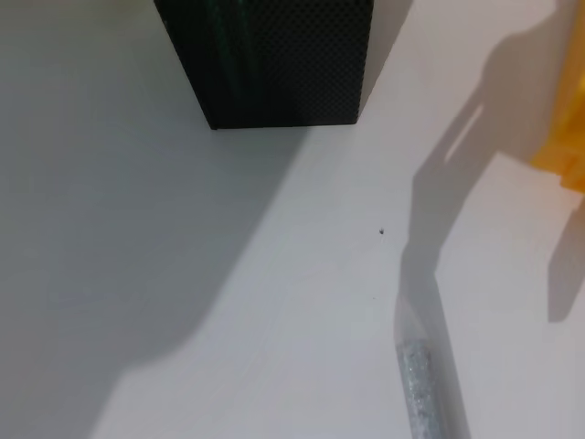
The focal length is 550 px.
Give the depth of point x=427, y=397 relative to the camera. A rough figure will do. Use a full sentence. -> Point x=427, y=397 sits 23 centimeters from the camera.
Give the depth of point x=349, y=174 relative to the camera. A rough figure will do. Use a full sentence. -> Point x=349, y=174 sits 26 centimeters from the camera.
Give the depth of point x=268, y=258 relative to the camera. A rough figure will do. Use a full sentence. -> Point x=268, y=258 sits 25 centimeters from the camera.
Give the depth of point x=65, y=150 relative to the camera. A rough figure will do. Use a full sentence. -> Point x=65, y=150 sits 27 centimeters from the camera.
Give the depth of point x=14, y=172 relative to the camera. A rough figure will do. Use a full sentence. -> Point x=14, y=172 sits 27 centimeters from the camera.
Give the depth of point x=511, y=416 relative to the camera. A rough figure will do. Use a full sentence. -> Point x=511, y=416 sits 22 centimeters from the camera.
